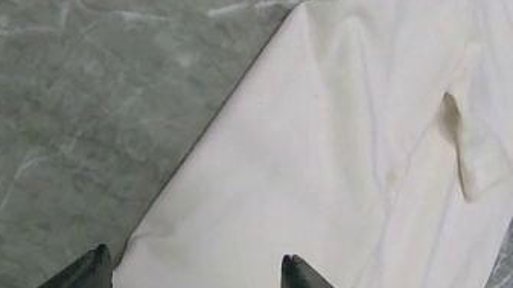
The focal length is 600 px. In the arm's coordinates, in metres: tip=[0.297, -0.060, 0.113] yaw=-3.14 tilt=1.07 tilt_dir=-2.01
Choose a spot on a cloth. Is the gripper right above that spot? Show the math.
Cloth: at (370, 150)
Going straight down, the gripper lands at: (41, 247)
Gap right in the image: about 0.185 m
Gap up in the image: about 0.051 m
Image right, in the arm's axes = (cos(yaw), sin(yaw)) = (cos(-3.14), sin(-3.14)) = (-1.000, -0.002)
Image up, in the arm's axes = (-sin(yaw), cos(yaw)) = (0.002, -1.000)
Move = gap right * image right + gap up * image up = 0.185 * (-1.000, -0.002) + 0.051 * (0.002, -1.000) = (-0.185, -0.051) m
Target = tip + move = (0.297, -0.060) + (-0.185, -0.051) = (0.112, -0.111) m
Length of the move = sqrt((-0.185)^2 + (-0.051)^2) = 0.192 m
Lined up (within 0.02 m)? 0.192 >= 0.02, so no
